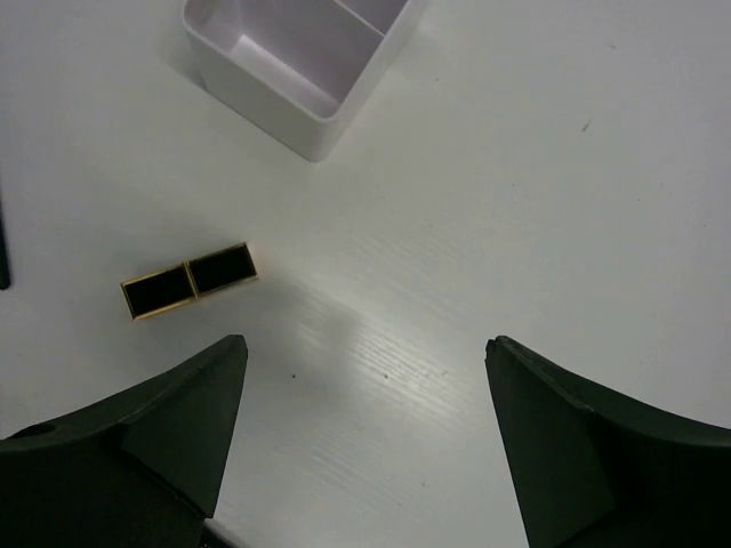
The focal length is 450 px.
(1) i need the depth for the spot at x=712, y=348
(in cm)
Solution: I'd say 35.8 cm.
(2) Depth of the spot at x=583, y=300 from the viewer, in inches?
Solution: Roughly 13.2 in.
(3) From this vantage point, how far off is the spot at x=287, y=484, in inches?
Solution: Roughly 11.0 in.
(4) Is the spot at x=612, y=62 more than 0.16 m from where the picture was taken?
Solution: Yes.
